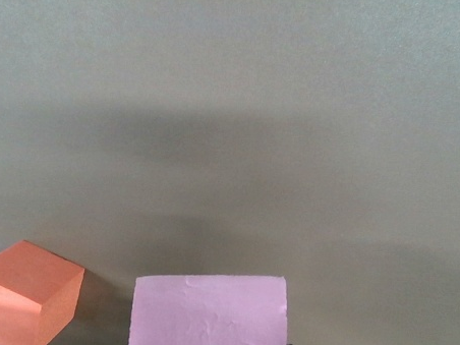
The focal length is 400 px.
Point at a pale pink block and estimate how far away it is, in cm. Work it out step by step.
Pixel: (208, 342)
Edges: (128, 344), (286, 343)
Size in the image = √((286 - 128)² + (344 - 343)²) = 158 px
True size ≈ 5.4 cm
Distance from the camera = focal length · true size / size in the image = 400 · 5.4 / 158 = 13.7 cm
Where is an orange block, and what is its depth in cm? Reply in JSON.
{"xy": [22, 292], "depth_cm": 28.6}
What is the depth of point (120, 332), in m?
0.355
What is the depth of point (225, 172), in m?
0.282
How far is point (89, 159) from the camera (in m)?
0.300
